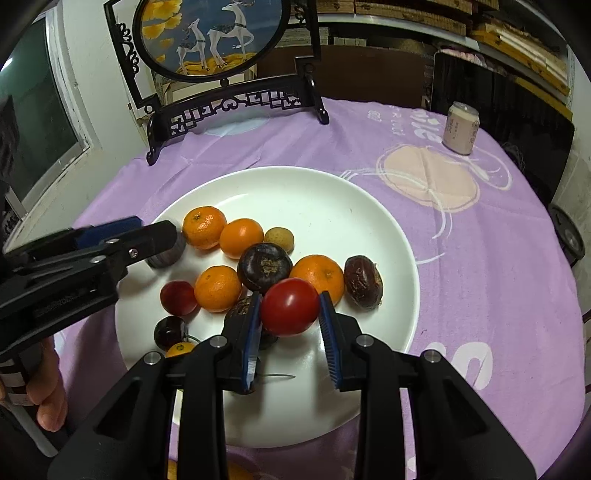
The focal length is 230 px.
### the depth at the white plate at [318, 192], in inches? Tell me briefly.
The white plate at [318, 192] appears at a camera distance of 9 inches.

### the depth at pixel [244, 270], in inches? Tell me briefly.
Pixel [244, 270] appears at a camera distance of 6 inches.

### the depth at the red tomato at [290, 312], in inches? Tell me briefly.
The red tomato at [290, 312] appears at a camera distance of 4 inches.

